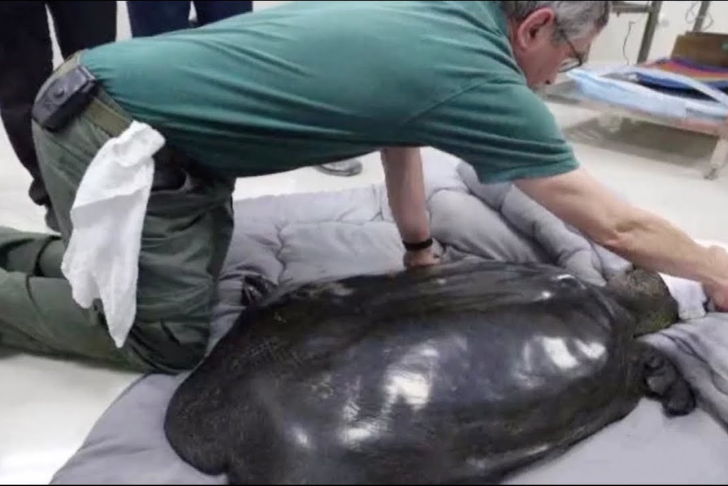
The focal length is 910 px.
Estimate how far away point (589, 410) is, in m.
1.646
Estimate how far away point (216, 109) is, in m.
1.629
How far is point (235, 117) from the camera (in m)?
1.628
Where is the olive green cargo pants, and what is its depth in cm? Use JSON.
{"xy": [41, 293], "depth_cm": 185.7}
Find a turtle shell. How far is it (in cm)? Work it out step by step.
Pixel: (407, 377)
Endpoints: (169, 411), (632, 342)
Size in the image = √((632 − 169)² + (411 − 342)²) = 468 px
Physical size ≈ 83.5 cm
Depth = focal length × physical size ÷ size in the image = 910 × 83.5 ÷ 468 = 162.4 cm
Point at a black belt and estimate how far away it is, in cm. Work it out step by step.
Pixel: (97, 111)
Endpoints: (48, 85), (213, 177)
Size in the image = √((213 − 48)² + (177 − 85)²) = 189 px
Physical size ≈ 34.9 cm
Depth = focal length × physical size ÷ size in the image = 910 × 34.9 ÷ 189 = 168.0 cm
